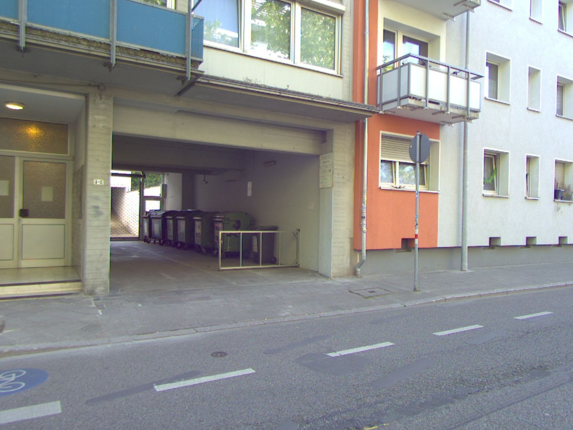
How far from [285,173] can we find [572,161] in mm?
10608

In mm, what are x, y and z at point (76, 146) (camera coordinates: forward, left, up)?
(8134, 3981, 1246)

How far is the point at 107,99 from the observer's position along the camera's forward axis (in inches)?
313

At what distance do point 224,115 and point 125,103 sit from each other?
204 cm

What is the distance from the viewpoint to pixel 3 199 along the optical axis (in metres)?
8.87

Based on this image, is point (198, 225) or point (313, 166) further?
point (198, 225)

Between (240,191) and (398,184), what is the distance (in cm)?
570

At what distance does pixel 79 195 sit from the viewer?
758 cm

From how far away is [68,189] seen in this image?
30.7 ft

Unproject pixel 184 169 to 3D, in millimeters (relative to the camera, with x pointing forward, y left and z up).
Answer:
(16161, 3823, 1632)

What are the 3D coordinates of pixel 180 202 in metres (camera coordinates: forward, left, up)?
(19.12, 4.73, 0.50)

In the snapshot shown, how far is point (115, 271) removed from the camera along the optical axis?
9.42 m

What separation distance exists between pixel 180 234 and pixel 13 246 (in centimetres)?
750

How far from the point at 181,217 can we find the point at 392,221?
27.7ft

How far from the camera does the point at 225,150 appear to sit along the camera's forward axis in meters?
14.2

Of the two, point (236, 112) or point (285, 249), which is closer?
point (236, 112)

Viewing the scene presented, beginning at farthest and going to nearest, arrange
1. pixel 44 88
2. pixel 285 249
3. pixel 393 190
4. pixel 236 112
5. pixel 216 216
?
pixel 216 216
pixel 285 249
pixel 393 190
pixel 236 112
pixel 44 88

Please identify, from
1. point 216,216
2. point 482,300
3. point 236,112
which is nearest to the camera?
point 482,300

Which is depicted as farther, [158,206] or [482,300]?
[158,206]

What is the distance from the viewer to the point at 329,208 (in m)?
10.0

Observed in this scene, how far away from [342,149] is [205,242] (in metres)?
6.42

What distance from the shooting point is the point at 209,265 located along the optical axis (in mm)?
10863

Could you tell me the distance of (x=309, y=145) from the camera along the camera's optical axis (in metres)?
10.4
